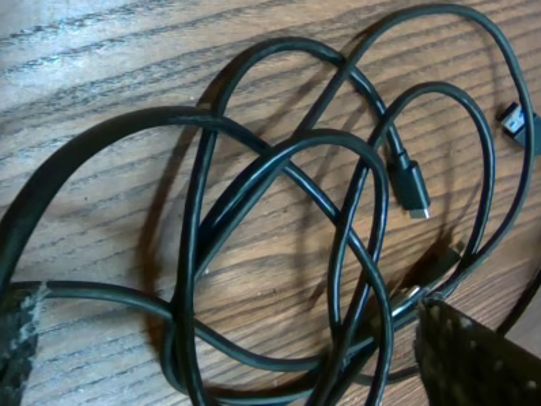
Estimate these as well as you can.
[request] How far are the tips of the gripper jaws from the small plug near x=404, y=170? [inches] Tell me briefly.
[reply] Around 4.8 inches, I'd say.
